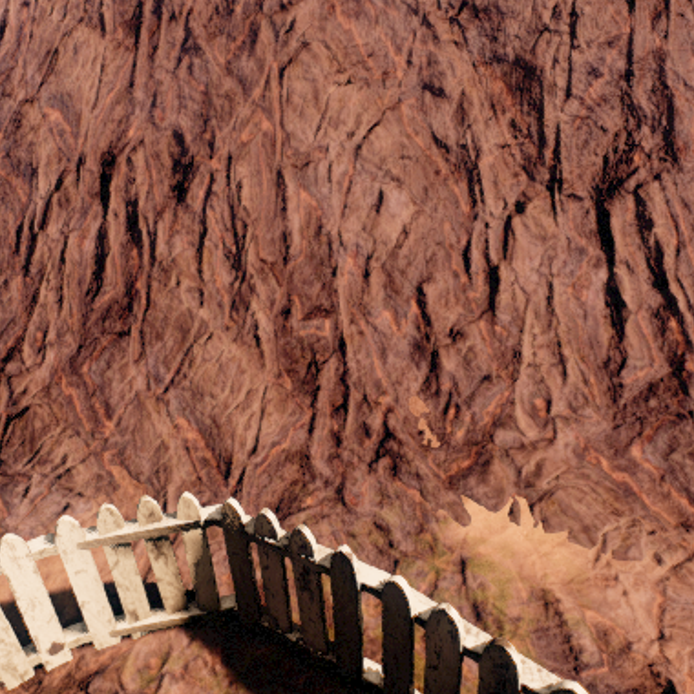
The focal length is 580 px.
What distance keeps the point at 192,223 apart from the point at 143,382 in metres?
1.45

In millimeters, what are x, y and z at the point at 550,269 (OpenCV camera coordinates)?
(1504, -588, 4692)

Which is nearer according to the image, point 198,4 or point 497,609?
point 497,609

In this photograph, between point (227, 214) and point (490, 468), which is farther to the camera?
point (227, 214)

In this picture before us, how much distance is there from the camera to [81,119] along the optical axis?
5.56 meters

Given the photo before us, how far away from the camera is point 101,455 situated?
4.54 metres

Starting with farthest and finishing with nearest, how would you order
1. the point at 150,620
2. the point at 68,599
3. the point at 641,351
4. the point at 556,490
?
1. the point at 641,351
2. the point at 556,490
3. the point at 68,599
4. the point at 150,620

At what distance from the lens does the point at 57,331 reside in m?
5.02

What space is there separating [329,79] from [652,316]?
123 inches

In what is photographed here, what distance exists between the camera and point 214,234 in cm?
495

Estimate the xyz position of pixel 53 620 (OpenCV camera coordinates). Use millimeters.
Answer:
(-1657, 1539, 3084)

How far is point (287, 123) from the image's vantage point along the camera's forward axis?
499 centimetres

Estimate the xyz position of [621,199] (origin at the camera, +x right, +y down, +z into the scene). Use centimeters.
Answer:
(201, -110, 471)

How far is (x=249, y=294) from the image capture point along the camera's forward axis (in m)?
4.80

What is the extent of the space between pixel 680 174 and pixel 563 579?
10.1 ft

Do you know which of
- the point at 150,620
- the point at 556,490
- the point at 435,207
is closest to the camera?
the point at 150,620

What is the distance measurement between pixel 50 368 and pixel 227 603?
278 centimetres

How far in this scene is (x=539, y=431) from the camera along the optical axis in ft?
14.2

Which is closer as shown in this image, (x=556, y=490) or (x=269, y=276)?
(x=556, y=490)

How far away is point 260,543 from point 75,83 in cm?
514

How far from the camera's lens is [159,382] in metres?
4.72

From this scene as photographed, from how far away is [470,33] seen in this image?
4.91 metres

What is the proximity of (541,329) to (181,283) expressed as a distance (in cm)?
291
